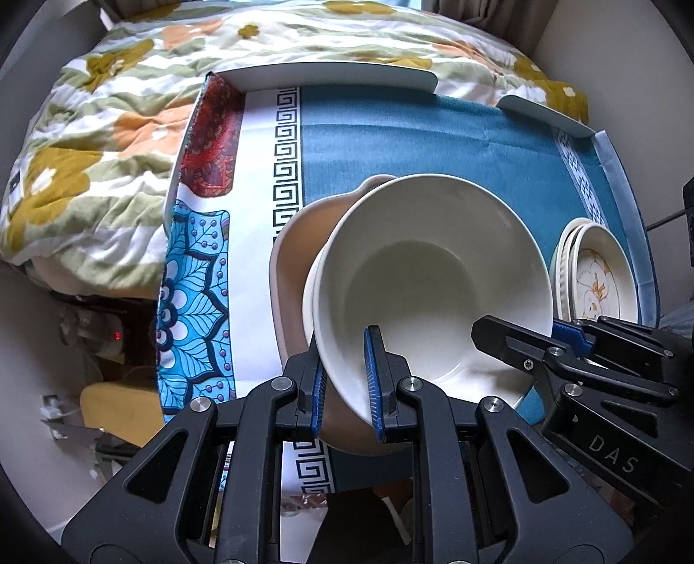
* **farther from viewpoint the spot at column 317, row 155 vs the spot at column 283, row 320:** the spot at column 317, row 155
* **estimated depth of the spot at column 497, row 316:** 14.1 centimetres
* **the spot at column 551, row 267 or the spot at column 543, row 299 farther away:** the spot at column 551, row 267
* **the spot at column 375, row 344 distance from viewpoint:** 10.6 centimetres
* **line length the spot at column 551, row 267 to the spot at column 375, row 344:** 23.3 centimetres
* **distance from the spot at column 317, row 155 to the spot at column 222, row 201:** 10.1 centimetres
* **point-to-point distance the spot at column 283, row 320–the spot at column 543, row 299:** 14.7 centimetres
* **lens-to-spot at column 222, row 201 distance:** 22.1 centimetres
